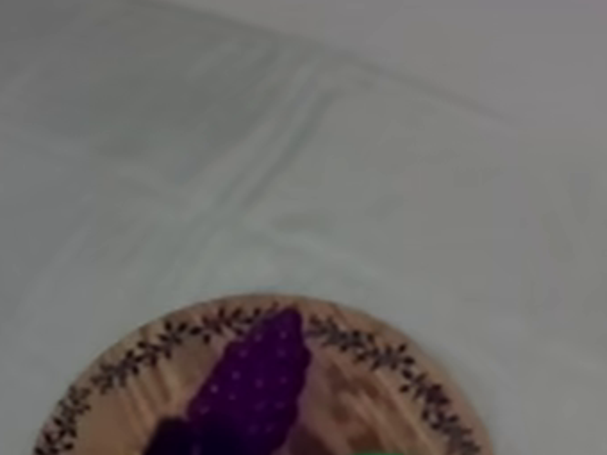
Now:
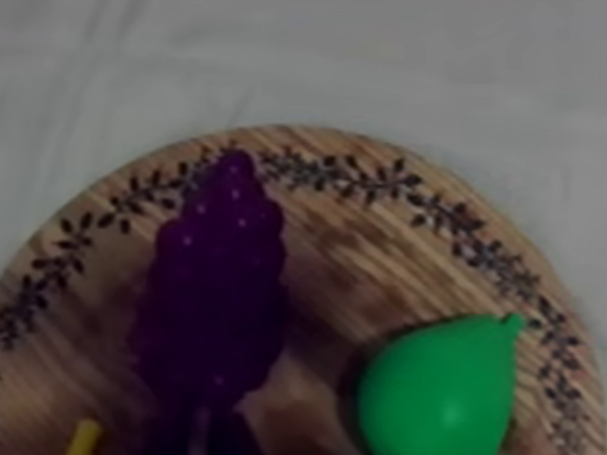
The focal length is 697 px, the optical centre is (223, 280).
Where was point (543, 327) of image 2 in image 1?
out of view
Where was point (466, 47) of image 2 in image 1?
[482, 278]
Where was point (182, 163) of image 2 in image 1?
[257, 308]
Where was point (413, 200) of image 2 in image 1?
[405, 374]
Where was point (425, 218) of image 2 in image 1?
[409, 388]
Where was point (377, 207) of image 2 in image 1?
[378, 373]
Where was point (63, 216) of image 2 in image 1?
[168, 320]
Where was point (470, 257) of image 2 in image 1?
[433, 422]
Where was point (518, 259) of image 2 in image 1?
[468, 432]
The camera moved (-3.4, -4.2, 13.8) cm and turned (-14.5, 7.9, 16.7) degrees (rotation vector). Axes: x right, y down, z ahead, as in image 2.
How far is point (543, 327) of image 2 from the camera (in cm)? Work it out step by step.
In image 1: out of view, so can't triangulate
Depth by eye ≈ 29.4 cm
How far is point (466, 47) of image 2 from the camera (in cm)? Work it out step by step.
In image 1: (482, 278)
Lens distortion: too large to triangulate
Depth by eye ≈ 34.1 cm
